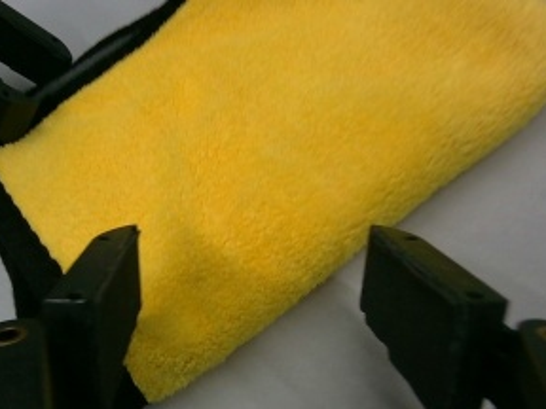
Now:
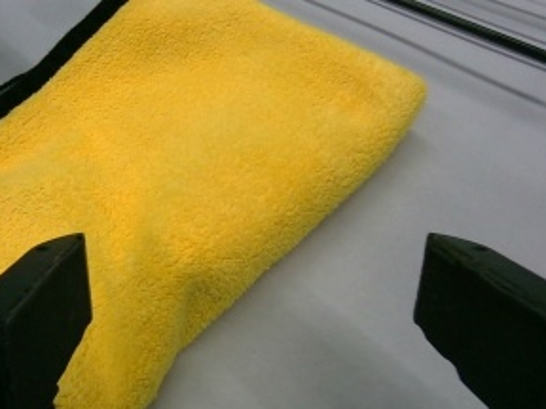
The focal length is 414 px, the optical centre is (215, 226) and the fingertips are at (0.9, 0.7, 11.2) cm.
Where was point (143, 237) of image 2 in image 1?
[232, 200]
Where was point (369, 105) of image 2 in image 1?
[511, 56]
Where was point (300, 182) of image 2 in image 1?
[408, 147]
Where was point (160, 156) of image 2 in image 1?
[254, 111]
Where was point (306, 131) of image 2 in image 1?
[422, 88]
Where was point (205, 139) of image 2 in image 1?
[304, 100]
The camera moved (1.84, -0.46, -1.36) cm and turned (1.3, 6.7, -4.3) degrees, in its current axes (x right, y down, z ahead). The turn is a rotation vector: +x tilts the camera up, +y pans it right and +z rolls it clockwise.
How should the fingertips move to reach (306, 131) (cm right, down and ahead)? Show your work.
In image 1: (422, 88)
Lens distortion: small
With the camera's turn undone = (422, 88) rotated by (-1.3, -6.7, 4.3) degrees = (372, 118)
Shift in x = 372 - 306 = 66 px
Pixels from centre = 372 - 215 = 157 px
Depth = (focal length · move right - pixels from centre · move ahead) / shift = (414 · 1.84 - 157 · (-1.36)) / 66 = (761.76 - (-213.52)) / 66 = 975.28 / 66 = 14.8 cm
Right of the camera = (x - centre x) · depth / focal length = (306 - 215) · 14.8 / 414 = 3.3 cm
Down from the camera = (y - centre y) · depth / focal length = (131 - 226) · 14.8 / 414 = -3.4 cm
From the fingertips = (right, down, depth) - fingertips = (3.3, -3.4, 14.8) - (0.9, 0.7, 11.2) = (2.4, -4.1, 3.6) cm
Between the fingers? no
